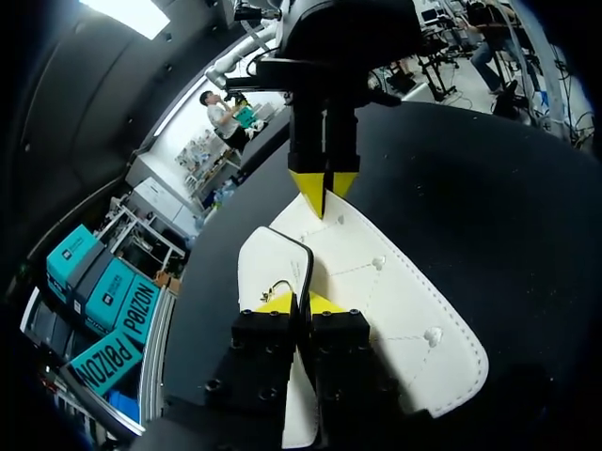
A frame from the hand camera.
the point at [186, 192] depth (from camera):
14.4 feet
the point at [198, 165] distance from lens:
14.6 feet
camera depth of the point at [192, 232]:
12.7 feet
estimated depth of the point at [408, 91]:
4.1 feet
